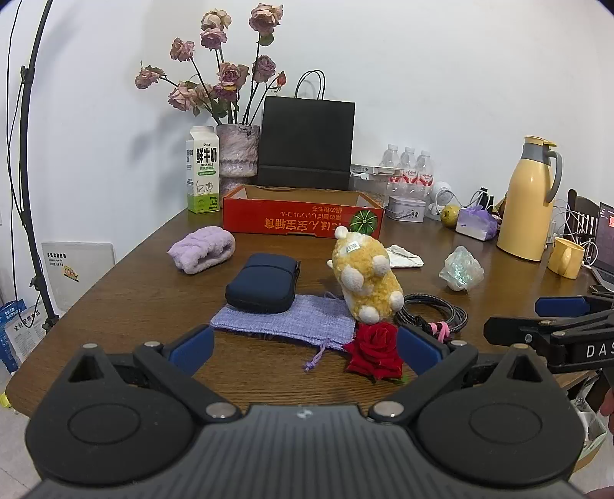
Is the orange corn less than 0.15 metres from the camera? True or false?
This photo doesn't show any orange corn.
what is distance between point 486,301 and point 458,235
Measure in metres. Use a full sentence.
From point 486,301 to point 458,235 it is 0.407 metres.
Find the red rose. Give the pixel, then the depth in metres.
375,351, 0.217 metres
what's the real distance point 133,230 to point 127,174
Measure in metres. Use a full sentence.
The real-world distance between point 133,230 and point 127,174 is approximately 0.199 metres.
At which pixel can you see a lilac towel roll, and how far away, in metres?
202,250, 0.377 metres
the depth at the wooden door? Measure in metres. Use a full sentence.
I don't see the wooden door anywhere in the frame.
Give a pixel on the black paper bag, and its distance along the optical axis in metres.
306,142, 0.738 metres
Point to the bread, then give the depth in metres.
I'd need a view that shows the bread, and this one doesn't.
